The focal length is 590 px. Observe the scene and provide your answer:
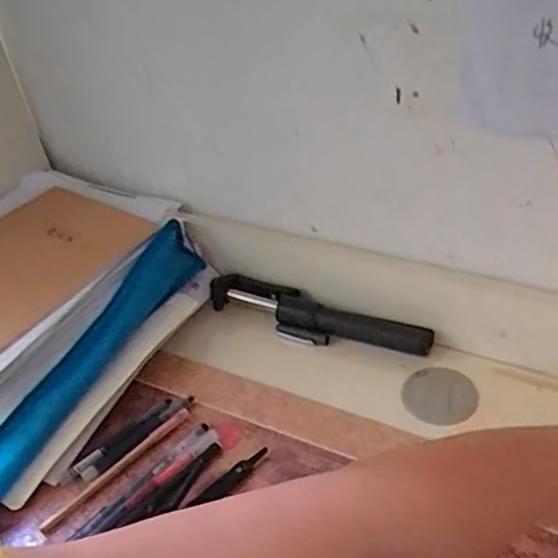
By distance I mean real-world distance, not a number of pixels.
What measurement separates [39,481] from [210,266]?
28.5 cm

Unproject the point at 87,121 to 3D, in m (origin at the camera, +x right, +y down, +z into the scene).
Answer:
(-0.194, -0.158, 0.631)

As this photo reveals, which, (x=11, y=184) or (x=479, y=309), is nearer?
(x=479, y=309)

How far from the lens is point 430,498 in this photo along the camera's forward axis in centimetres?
29.6

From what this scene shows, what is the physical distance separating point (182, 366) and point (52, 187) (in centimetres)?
28.4

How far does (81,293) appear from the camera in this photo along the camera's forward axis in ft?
1.943

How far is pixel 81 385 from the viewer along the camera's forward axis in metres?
0.548

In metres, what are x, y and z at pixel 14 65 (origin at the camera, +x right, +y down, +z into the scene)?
(-0.208, -0.168, 0.497)

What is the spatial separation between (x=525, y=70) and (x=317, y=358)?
326mm

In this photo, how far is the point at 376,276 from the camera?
0.614 metres

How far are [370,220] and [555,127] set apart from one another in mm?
197

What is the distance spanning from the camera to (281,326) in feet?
2.065

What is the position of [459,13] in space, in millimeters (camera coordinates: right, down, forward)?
(129, -189, 430)

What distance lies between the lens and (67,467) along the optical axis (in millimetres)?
509

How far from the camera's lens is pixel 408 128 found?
50.3cm

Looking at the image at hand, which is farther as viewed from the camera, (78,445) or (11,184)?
(11,184)

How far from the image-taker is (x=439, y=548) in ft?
0.974

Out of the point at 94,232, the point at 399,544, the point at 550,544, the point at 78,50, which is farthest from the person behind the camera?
the point at 94,232

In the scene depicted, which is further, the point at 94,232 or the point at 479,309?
the point at 94,232

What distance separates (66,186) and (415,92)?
0.444 metres

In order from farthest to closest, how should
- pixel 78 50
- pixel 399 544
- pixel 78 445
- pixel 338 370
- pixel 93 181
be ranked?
pixel 93 181 > pixel 338 370 > pixel 78 445 > pixel 78 50 > pixel 399 544

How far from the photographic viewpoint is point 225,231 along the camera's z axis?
645 millimetres

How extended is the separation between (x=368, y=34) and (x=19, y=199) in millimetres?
471
